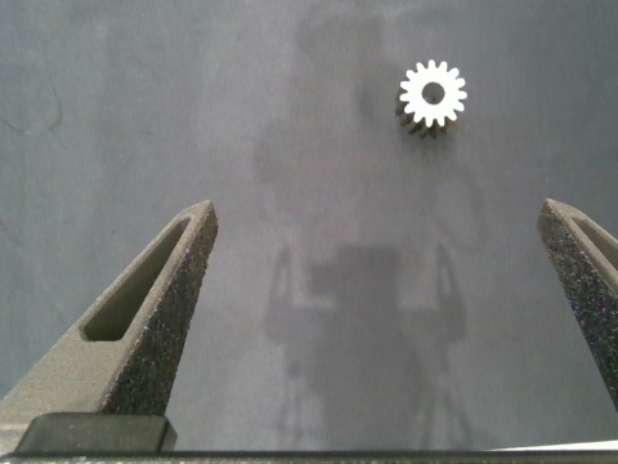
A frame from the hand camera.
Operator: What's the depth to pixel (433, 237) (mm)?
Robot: 276 millimeters from the camera.
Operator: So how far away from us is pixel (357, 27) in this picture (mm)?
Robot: Roughly 283 millimeters from the viewpoint.
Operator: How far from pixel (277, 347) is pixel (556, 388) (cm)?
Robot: I get 19.0 centimeters.
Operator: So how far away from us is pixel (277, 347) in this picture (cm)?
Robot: About 28.2 centimeters from the camera.
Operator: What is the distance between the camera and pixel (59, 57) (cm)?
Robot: 29.7 centimeters from the camera.
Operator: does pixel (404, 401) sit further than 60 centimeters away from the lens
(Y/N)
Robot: N
